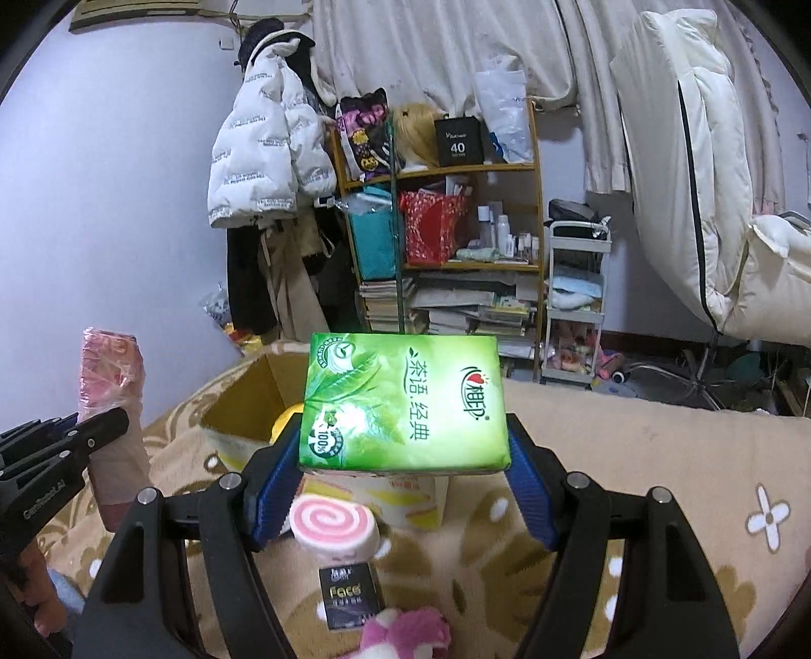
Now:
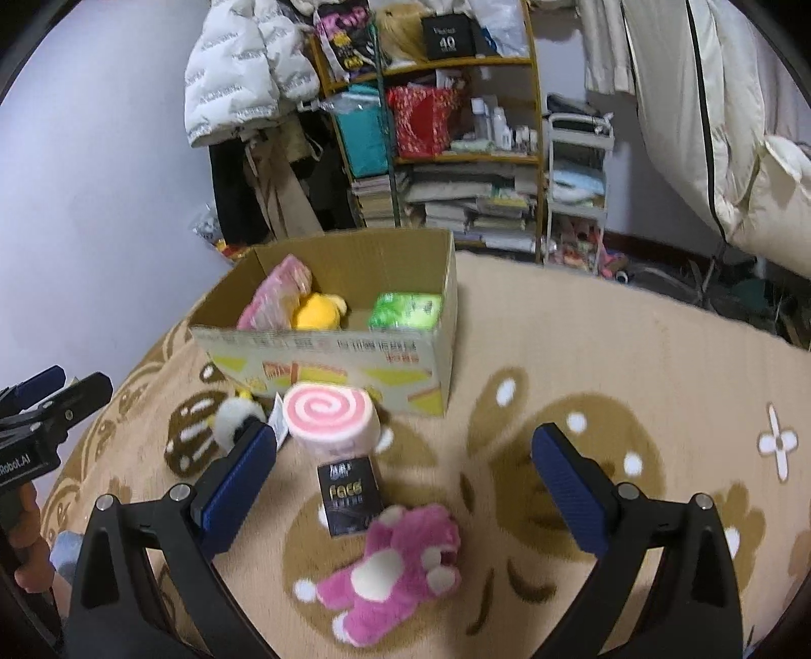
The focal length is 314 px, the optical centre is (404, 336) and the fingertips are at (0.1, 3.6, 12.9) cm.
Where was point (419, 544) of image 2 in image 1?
[413, 640]
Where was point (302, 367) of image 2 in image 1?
[309, 481]
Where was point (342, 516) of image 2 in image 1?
[341, 613]
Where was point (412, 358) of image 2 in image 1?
[414, 485]
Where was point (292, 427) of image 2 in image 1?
[297, 532]
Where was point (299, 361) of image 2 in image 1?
[306, 476]
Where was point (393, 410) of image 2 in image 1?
[392, 524]
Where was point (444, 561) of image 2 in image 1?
[435, 655]
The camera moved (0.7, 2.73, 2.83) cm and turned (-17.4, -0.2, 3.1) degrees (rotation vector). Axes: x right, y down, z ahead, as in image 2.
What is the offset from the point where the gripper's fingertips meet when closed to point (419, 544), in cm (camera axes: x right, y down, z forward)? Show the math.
Same point in image 1: (413, 640)
Lens distortion: too large to triangulate
Depth by eye ≈ 16.8 cm
Right of the camera ≈ 1.0 cm
Down from the camera ≈ 13.2 cm
Offset = (right, down, depth) − fingertips = (1.0, 13.2, 16.8) − (0.1, 3.6, 12.9) = (0.9, 9.6, 3.9) cm
Would closing now pinch that exact spot? no
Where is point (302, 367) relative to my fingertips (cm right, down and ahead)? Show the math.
Same point in image 1: (309, 481)
Lens distortion: too large to triangulate
Depth by eye ≈ 25.4 cm
Right of the camera ≈ -8.6 cm
Down from the camera ≈ 2.6 cm
Offset = (right, down, depth) − fingertips = (-8.6, 2.6, 25.4) − (0.1, 3.6, 12.9) = (-8.7, -1.0, 12.5) cm
Would closing now pinch that exact spot? no
